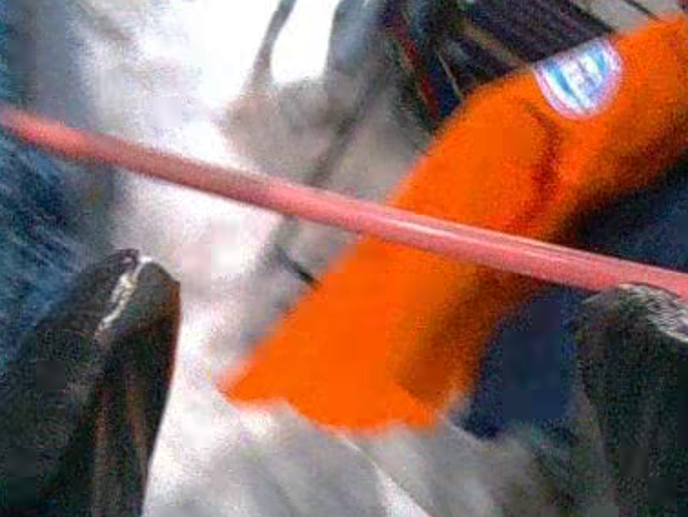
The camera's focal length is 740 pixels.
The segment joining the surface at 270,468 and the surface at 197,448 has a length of 0.104 metres.
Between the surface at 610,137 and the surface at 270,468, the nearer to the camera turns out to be the surface at 610,137.
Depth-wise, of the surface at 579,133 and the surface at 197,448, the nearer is the surface at 579,133.
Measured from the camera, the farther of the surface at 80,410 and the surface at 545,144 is the surface at 545,144.
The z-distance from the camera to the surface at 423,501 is 1.069 metres.
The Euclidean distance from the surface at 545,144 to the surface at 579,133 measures 0.028 metres.
